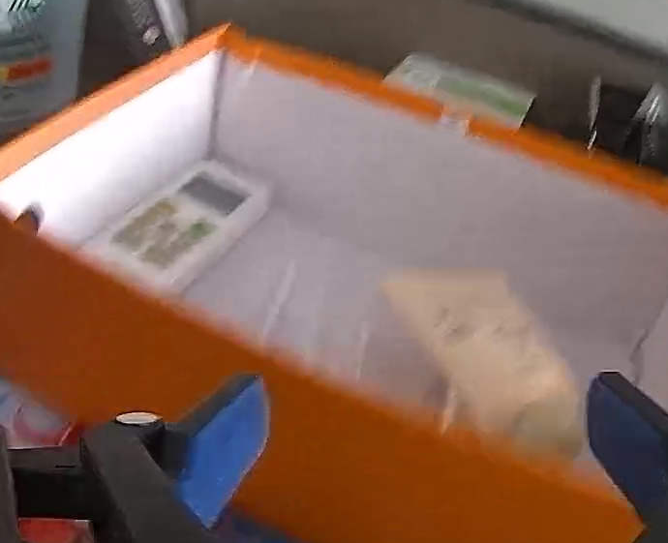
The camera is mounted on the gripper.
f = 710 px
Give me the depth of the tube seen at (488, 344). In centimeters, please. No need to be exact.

around 27 cm

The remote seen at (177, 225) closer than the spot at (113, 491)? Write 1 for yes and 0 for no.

0

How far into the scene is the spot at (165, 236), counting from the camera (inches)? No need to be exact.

around 15 in

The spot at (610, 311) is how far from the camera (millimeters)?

around 373 mm

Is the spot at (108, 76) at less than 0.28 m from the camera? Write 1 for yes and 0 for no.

0

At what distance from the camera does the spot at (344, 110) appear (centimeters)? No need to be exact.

around 38 cm

